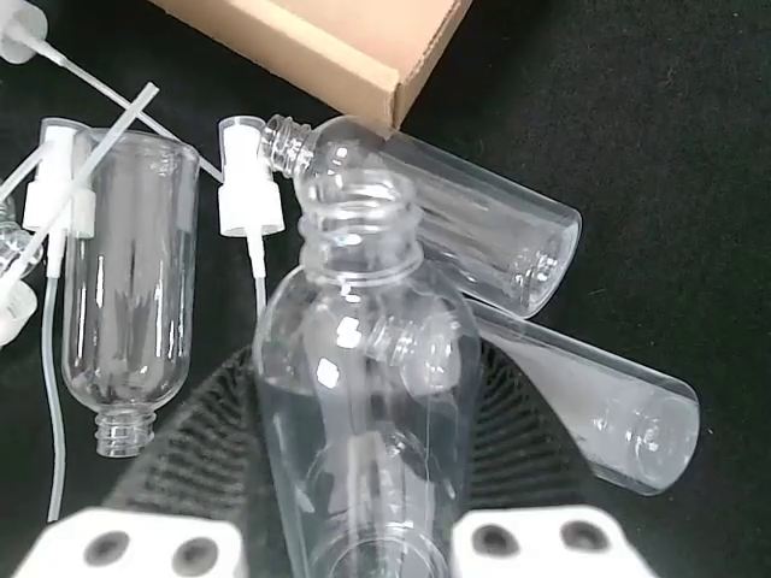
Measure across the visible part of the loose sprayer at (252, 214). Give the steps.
Physical span ~ 2.2 cm
Endpoints: (219, 219), (281, 210)
Span in the image = sqrt((281 - 219)**2 + (219 - 210)**2) = 63 px
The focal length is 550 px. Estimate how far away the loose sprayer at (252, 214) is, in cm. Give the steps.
Distance = focal length * physical span / span in the image = 550 * 2.2 / 63 = 19.2 cm
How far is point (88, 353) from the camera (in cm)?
18.3
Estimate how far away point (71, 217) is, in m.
0.194
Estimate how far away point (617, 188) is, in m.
0.206
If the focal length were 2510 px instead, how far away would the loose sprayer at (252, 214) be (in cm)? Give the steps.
Distance = focal length * physical span / span in the image = 2510 * 2.2 / 63 = 87.7 cm
